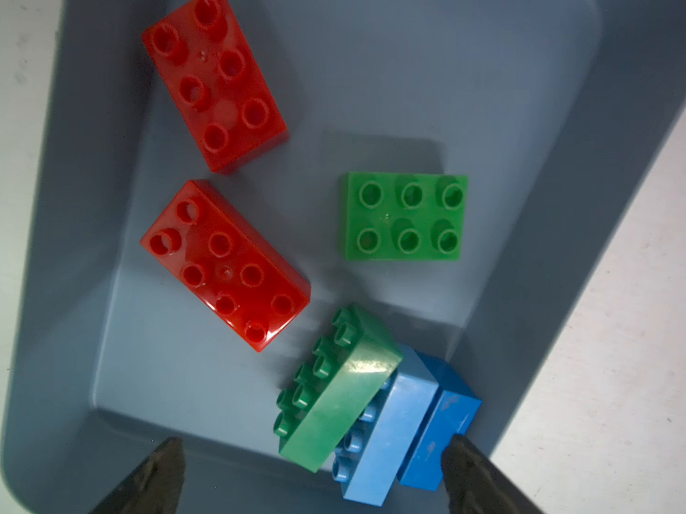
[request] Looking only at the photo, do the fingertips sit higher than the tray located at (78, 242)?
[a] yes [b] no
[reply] [b] no
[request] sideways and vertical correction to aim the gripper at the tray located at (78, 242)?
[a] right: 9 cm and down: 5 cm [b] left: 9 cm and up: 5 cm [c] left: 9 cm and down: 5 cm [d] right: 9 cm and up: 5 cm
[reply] [b] left: 9 cm and up: 5 cm
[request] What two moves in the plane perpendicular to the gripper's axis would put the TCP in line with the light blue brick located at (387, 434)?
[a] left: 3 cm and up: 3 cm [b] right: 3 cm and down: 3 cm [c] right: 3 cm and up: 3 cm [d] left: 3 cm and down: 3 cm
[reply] [b] right: 3 cm and down: 3 cm
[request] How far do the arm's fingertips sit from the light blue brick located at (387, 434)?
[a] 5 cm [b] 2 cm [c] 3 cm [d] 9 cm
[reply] [a] 5 cm
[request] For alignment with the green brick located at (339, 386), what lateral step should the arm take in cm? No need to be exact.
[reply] Right: 1 cm
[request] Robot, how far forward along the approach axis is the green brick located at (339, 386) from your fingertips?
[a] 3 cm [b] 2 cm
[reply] [a] 3 cm
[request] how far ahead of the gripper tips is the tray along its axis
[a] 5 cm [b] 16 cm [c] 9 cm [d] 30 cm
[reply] [a] 5 cm
